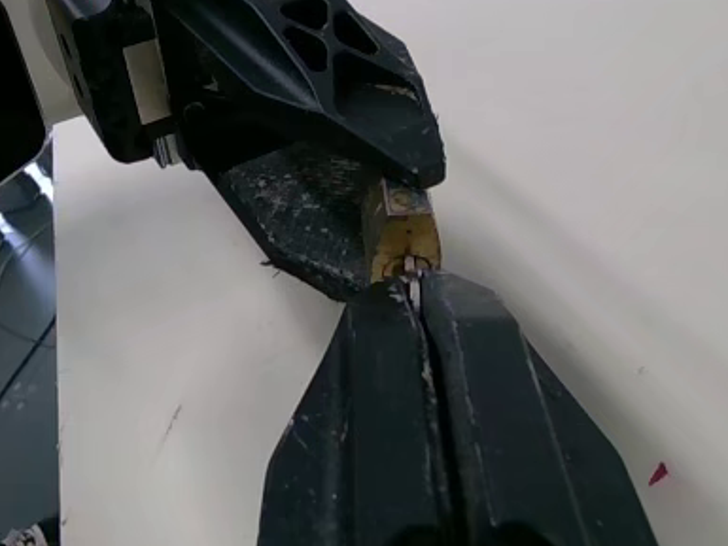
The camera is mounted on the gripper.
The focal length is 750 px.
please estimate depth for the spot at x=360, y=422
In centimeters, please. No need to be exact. 6 centimeters
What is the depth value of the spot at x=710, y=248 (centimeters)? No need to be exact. 20 centimeters
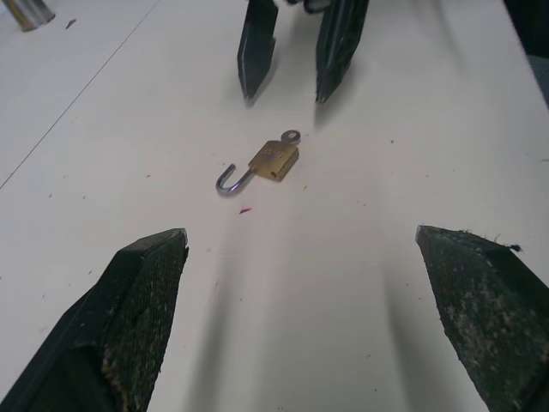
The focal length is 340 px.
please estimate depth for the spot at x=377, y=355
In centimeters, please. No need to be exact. 14 centimeters
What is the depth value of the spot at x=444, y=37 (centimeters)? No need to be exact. 24 centimeters
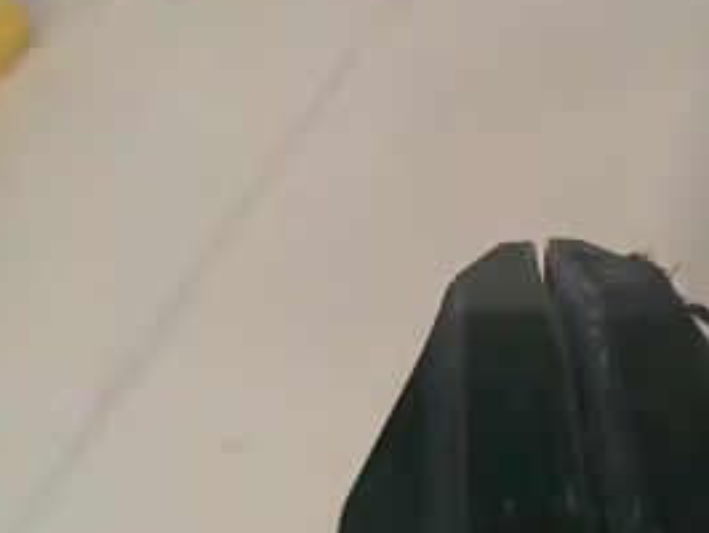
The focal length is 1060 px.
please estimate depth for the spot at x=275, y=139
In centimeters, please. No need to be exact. 39 centimeters
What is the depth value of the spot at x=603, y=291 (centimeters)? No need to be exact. 8 centimeters
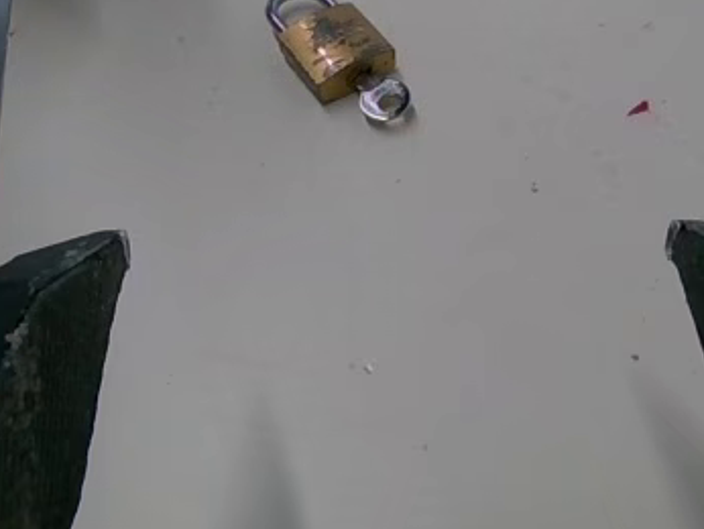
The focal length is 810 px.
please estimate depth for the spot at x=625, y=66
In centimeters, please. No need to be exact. 19 centimeters
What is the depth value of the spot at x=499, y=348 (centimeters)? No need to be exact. 16 centimeters
